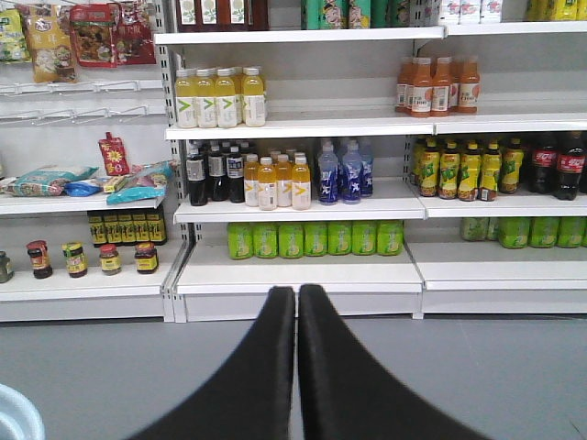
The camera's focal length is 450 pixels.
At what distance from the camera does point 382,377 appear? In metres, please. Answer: 0.08
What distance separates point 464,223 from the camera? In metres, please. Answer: 1.89
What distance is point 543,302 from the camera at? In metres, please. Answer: 1.66
